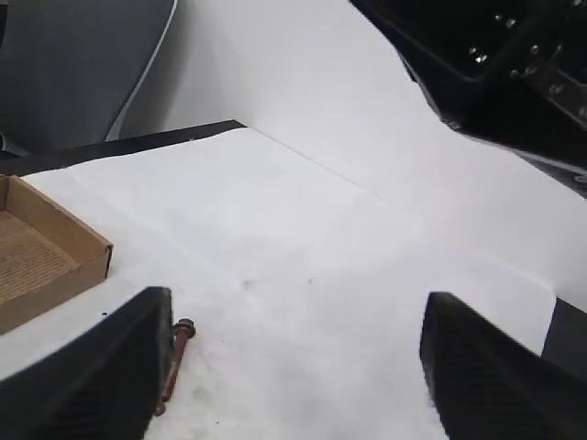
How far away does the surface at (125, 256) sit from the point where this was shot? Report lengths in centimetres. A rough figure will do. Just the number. 47
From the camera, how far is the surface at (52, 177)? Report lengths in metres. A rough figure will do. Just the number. 0.56
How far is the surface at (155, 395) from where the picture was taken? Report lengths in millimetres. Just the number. 107
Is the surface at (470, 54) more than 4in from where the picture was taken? yes
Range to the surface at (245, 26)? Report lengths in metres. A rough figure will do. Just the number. 0.82
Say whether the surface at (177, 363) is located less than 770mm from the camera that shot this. yes
